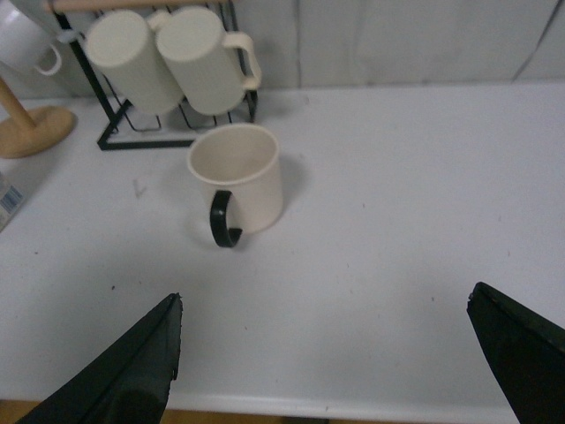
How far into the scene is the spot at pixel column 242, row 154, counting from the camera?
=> 40.1 cm.
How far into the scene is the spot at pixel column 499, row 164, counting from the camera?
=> 45.2 cm.
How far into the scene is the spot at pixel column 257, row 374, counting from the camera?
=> 29.4 cm.
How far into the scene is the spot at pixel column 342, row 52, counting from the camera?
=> 52.2 cm.
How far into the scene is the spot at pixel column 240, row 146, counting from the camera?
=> 39.2 cm.
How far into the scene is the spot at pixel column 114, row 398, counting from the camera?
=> 6.6 cm.
